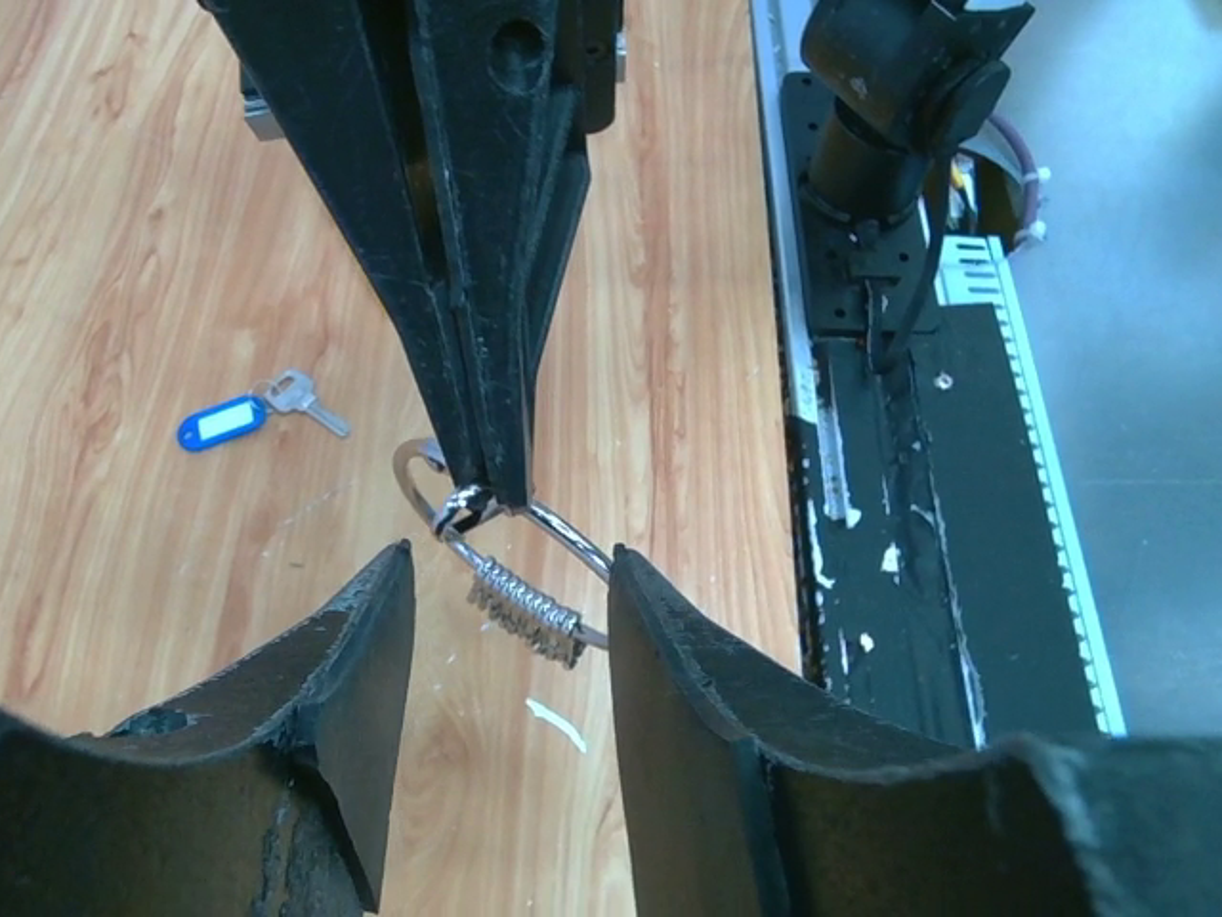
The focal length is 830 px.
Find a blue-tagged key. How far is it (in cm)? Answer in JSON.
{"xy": [226, 421], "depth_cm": 43.1}
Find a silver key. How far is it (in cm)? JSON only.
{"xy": [287, 392], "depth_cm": 44.1}
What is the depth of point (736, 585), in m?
0.393
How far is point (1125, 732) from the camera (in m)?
0.359
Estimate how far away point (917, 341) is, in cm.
44.5
